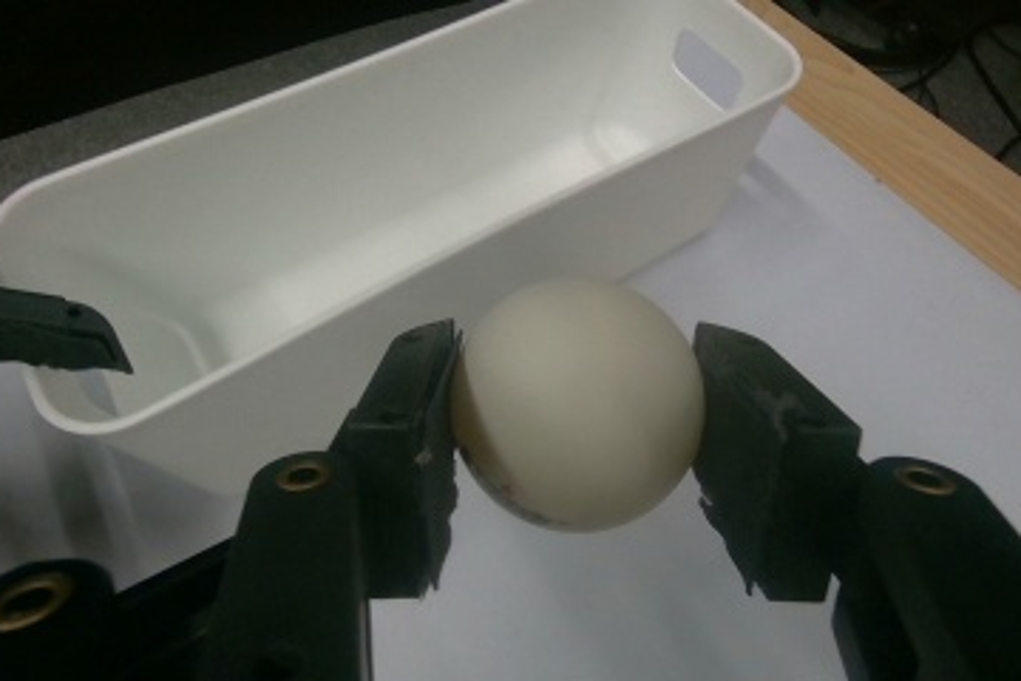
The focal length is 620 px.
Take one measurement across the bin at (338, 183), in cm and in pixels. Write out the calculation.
True span ≈ 26.2 cm
Edges: (28, 378), (791, 88)
Apparent span = √((791 - 28)² + (378 - 88)²) = 816 px
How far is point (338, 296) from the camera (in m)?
0.289
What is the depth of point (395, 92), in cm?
24.6
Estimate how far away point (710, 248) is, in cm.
30.9
